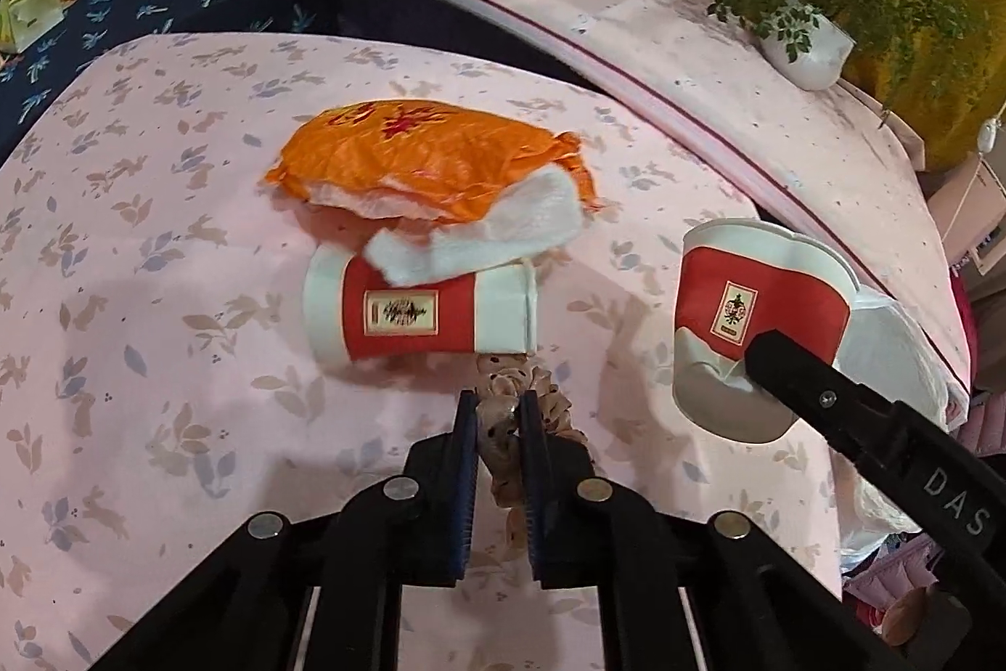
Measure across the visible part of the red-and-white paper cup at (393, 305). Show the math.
Physical span ≈ 8.8 cm
Edge pixels: (303, 305), (536, 305)
Span in pixels = 536 - 303 = 233 px
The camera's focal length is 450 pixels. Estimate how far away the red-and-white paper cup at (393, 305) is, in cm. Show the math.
Distance = focal length × physical span / span in pixels = 450 × 8.8 / 233 = 17.0 cm
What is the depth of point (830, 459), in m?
0.231
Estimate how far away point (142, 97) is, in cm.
24.9
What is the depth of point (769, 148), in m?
0.349
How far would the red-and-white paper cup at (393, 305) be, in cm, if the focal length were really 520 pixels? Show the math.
Distance = focal length × physical span / span in pixels = 520 × 8.8 / 233 = 19.6 cm
